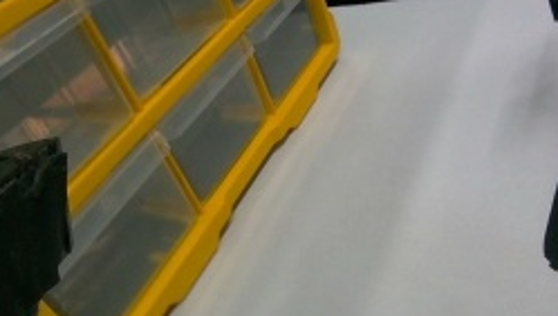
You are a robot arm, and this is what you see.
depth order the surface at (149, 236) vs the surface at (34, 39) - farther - the surface at (149, 236)
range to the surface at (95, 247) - 28.2 cm
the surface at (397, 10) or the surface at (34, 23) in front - the surface at (34, 23)
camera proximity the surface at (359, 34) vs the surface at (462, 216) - the surface at (462, 216)
